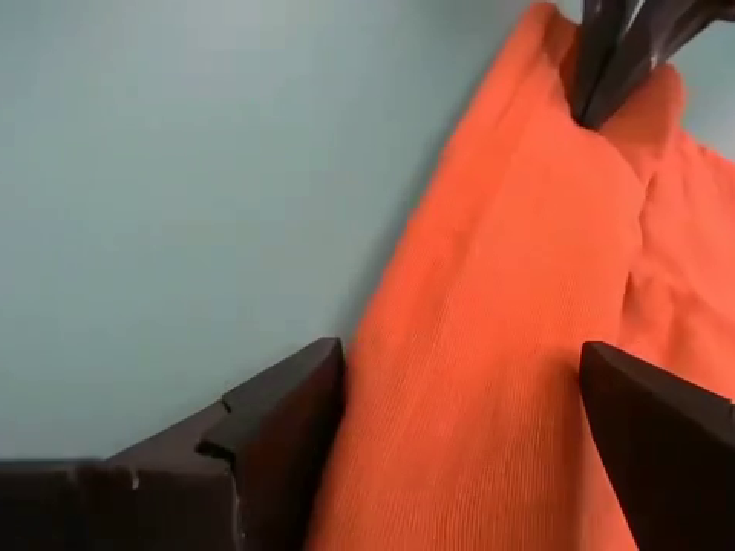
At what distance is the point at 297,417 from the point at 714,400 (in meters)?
0.063

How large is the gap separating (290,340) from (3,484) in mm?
73

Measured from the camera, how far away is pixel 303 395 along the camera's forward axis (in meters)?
0.083

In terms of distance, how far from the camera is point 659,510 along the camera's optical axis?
0.242 ft

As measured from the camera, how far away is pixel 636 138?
0.174 metres

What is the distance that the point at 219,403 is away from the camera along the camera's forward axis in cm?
7.7

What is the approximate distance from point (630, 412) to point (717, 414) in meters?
0.016

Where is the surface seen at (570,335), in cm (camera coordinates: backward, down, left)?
(-12.3, 1.5, -5.2)

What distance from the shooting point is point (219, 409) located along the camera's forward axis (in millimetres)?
75

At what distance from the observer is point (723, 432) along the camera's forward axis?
0.200 feet

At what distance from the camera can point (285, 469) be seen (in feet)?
0.249

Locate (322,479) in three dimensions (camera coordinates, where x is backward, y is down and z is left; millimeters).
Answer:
(-94, 38, 8)

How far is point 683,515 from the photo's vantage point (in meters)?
0.068

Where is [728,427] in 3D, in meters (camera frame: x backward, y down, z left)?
(-0.062, 0.020, -0.048)

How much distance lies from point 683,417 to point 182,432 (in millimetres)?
69

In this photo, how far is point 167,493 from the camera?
48 millimetres
